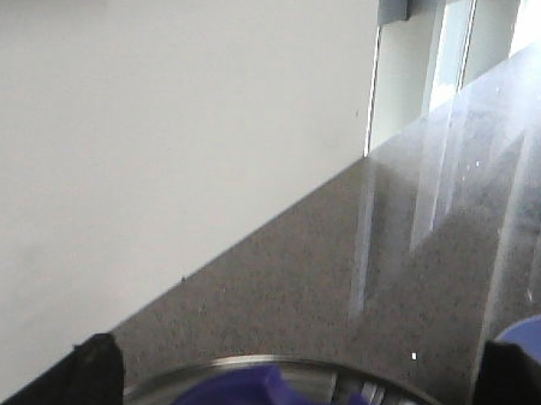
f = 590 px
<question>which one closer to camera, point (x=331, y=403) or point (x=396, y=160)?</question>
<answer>Point (x=331, y=403)</answer>
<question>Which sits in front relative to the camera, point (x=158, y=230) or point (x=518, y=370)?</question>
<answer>Point (x=518, y=370)</answer>
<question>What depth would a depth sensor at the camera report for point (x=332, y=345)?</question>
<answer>44.5 centimetres</answer>
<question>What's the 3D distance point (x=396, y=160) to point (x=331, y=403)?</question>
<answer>57.0 centimetres</answer>
